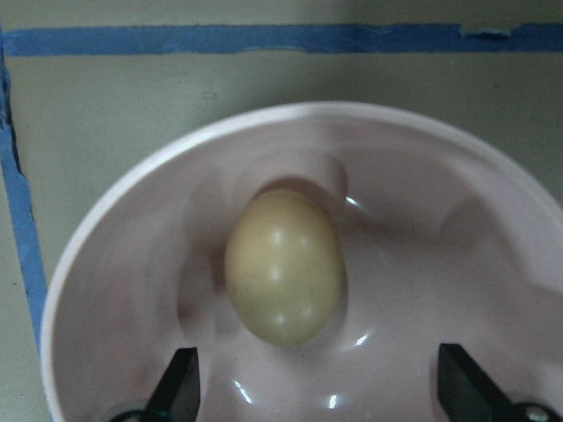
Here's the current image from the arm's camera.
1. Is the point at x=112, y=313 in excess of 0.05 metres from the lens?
Yes
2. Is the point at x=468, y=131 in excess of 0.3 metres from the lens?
No
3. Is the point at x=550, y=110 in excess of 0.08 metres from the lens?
Yes
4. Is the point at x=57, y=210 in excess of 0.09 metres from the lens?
Yes
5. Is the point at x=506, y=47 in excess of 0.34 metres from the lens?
No
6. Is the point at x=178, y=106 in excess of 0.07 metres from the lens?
Yes
